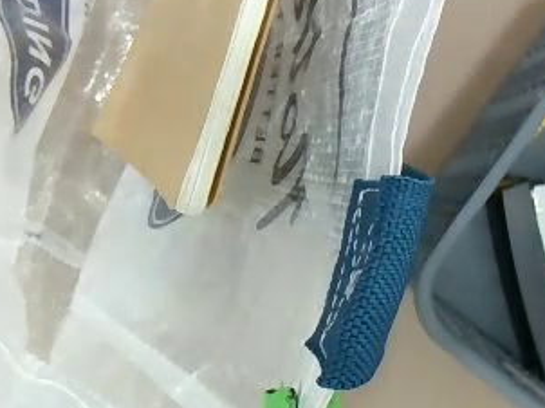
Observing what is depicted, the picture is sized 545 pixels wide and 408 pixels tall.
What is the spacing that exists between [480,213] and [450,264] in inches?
1.32

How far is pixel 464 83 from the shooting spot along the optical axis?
0.355m

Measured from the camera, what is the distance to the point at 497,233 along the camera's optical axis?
1.178ft

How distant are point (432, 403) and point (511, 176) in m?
0.140

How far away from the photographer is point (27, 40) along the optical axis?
1.154ft

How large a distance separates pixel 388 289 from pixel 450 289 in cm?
25.8

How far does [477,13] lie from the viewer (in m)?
0.353

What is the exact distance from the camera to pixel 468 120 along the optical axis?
355 mm

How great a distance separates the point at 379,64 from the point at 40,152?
0.277 metres

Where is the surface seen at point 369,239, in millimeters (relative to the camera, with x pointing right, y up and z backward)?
(17, -6, -116)

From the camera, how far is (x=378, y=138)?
121mm

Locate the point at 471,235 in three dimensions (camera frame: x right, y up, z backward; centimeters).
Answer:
(11.2, -1.6, -35.8)

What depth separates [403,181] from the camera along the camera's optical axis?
11.4 centimetres

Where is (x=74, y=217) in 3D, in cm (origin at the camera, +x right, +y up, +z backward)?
(-10.8, -0.6, -35.1)

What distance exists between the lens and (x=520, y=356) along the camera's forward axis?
36.1 centimetres

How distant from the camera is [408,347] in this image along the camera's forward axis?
1.188ft
